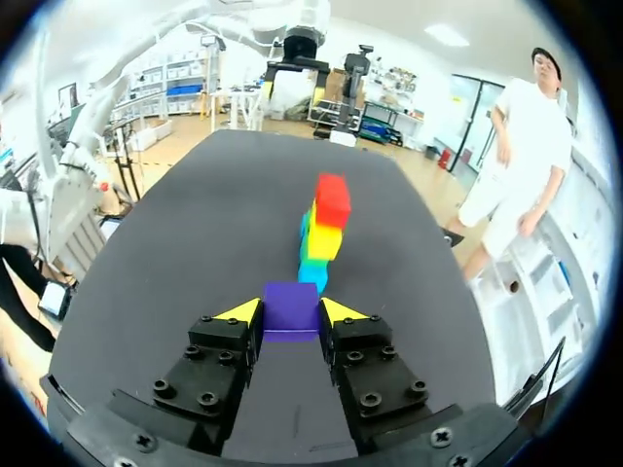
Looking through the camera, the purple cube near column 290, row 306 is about 106mm away.
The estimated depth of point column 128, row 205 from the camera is 1314mm.
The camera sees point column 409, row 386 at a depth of 45mm.
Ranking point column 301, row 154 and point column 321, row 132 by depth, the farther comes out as point column 321, row 132.
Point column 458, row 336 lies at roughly 213mm from the camera.
